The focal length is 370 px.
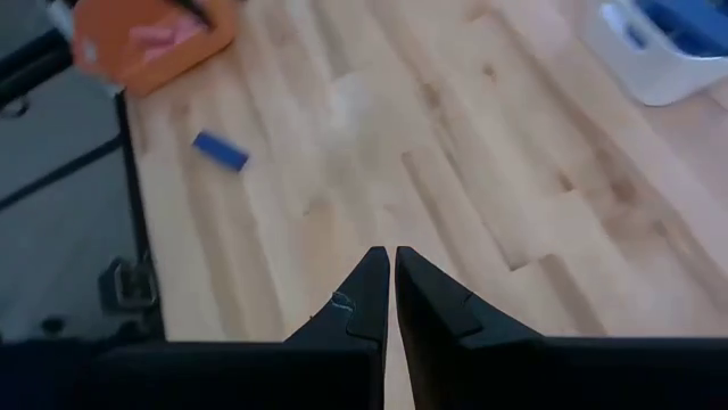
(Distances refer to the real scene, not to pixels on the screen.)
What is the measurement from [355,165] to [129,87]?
36.0cm

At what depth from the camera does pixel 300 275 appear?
38.9 cm

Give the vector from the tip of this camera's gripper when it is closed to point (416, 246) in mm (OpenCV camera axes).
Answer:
(44, 25, 256)

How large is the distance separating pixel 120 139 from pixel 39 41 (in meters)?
0.248

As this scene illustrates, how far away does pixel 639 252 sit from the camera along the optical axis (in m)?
0.312

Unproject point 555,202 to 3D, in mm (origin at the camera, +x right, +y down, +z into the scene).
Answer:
(180, 0, 342)

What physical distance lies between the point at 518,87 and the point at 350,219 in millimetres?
222

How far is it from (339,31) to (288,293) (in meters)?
0.326

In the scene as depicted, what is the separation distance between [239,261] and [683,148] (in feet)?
1.464

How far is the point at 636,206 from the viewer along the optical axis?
1.057 ft

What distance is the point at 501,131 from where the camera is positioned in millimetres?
374

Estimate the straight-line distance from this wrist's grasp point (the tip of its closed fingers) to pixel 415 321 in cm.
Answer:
2.8

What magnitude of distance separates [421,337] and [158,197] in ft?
1.570

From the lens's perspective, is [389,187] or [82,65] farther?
[82,65]

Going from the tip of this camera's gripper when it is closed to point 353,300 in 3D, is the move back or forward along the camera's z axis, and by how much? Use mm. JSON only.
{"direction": "back", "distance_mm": 37}

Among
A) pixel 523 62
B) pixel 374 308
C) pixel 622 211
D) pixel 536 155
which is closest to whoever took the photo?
pixel 374 308

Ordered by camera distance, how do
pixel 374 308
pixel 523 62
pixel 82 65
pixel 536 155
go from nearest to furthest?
pixel 374 308 → pixel 536 155 → pixel 523 62 → pixel 82 65

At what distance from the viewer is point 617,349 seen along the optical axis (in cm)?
3.6

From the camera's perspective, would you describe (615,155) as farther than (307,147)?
No

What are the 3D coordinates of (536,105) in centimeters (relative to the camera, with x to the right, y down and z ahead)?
(17.7, -9.8, 37.3)

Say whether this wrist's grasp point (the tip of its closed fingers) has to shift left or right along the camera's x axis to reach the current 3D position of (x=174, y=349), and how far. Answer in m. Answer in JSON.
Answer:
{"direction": "left", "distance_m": 0.029}

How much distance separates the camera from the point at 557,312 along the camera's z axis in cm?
31.5

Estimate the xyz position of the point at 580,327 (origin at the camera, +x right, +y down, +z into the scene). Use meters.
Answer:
(0.184, 0.105, 0.308)

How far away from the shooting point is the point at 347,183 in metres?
0.404

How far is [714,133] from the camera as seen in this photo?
0.322m

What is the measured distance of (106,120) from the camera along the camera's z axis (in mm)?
590
